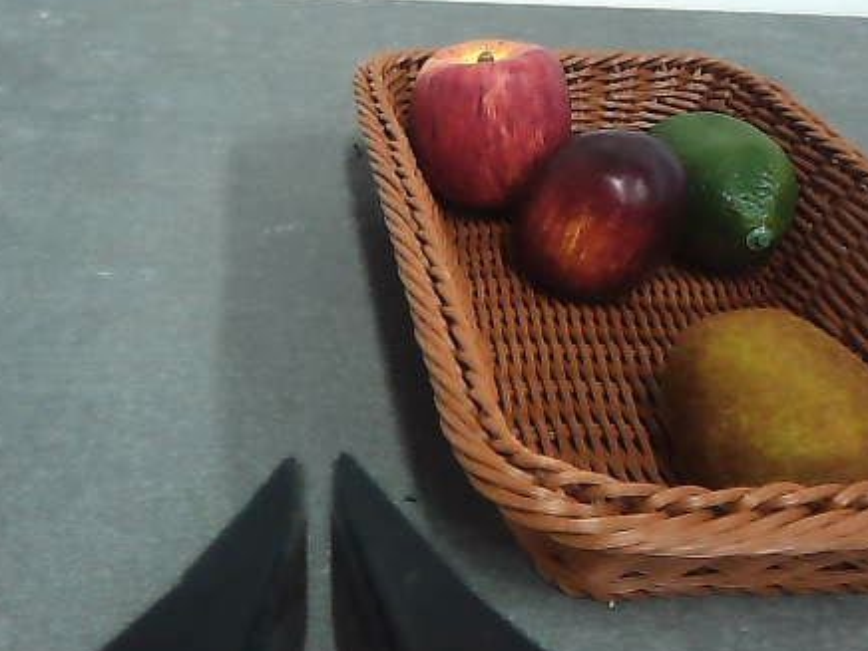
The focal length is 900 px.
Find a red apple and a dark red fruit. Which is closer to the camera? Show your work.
Red apple: at (488, 116), depth ≈ 36.5 cm
Dark red fruit: at (602, 210), depth ≈ 32.3 cm
Depths: 32.3 < 36.5
Closer to the camera: dark red fruit
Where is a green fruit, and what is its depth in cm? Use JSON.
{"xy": [727, 186], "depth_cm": 34.7}
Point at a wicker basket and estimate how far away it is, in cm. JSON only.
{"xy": [574, 484], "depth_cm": 20.2}
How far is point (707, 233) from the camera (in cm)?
35.3
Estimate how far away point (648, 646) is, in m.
0.237
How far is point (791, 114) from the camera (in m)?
0.392
